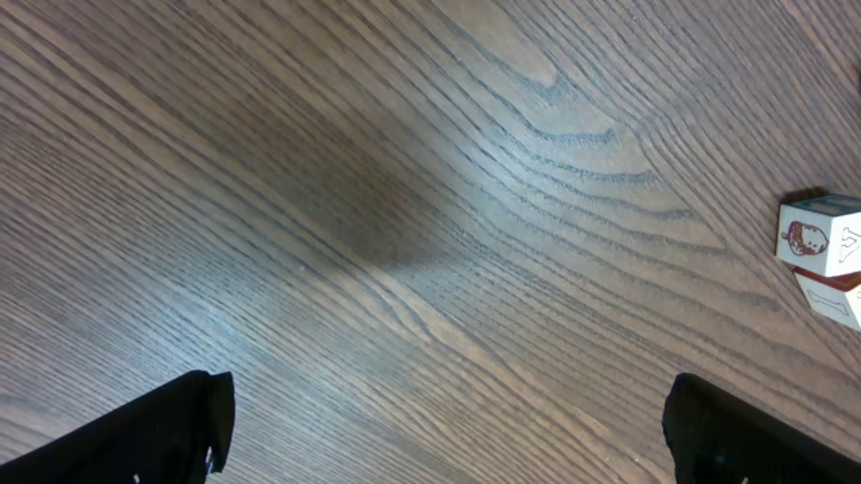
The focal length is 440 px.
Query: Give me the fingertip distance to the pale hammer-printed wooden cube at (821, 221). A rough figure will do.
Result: 22 centimetres
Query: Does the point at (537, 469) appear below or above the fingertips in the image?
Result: below
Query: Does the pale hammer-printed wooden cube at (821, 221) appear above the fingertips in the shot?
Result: yes
